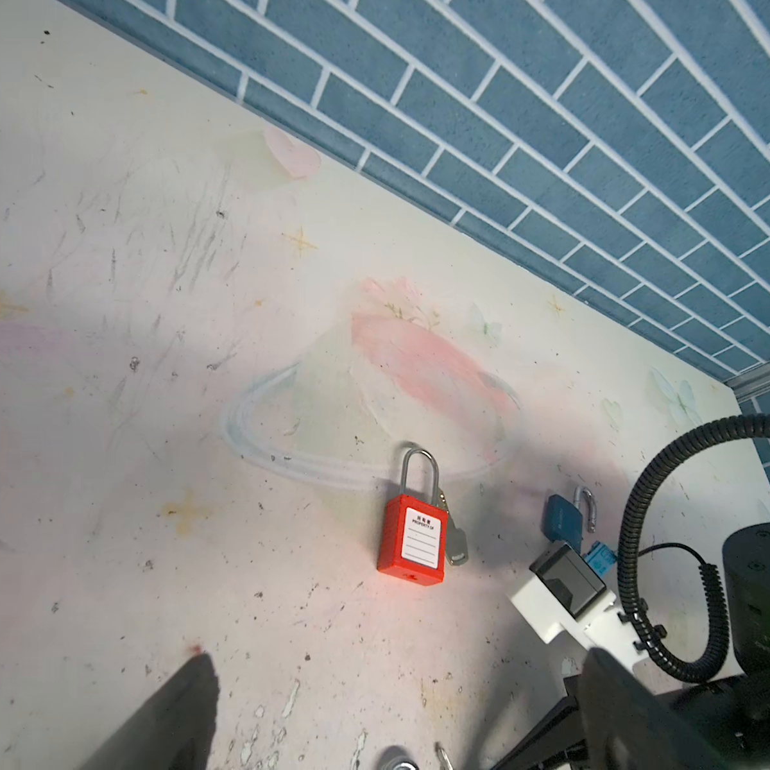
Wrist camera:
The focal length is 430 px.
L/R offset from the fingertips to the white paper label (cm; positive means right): 2.0
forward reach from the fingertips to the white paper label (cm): 16.0
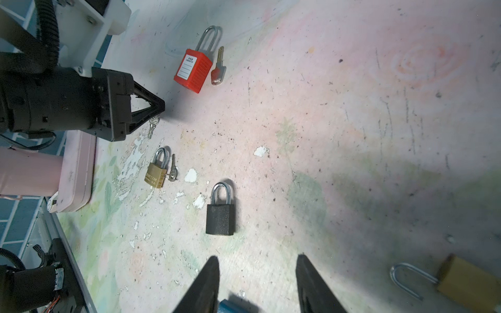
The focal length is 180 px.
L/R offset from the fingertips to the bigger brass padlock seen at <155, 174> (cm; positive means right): -13.8
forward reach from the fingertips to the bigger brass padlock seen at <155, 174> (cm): 15.6
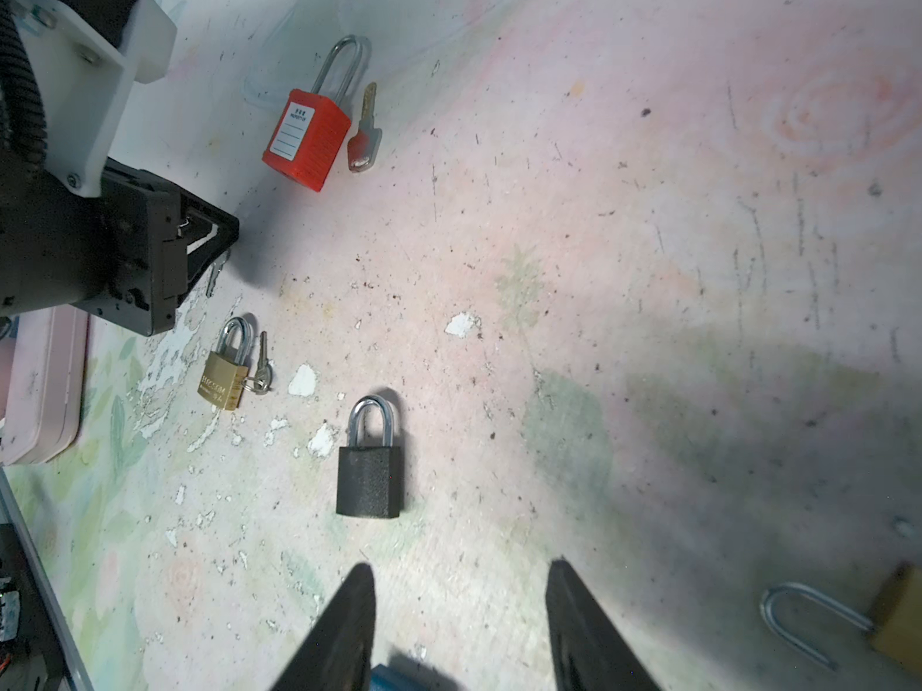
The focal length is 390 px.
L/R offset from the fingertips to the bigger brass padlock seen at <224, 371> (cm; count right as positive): -13.9
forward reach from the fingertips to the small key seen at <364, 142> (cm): 19.5
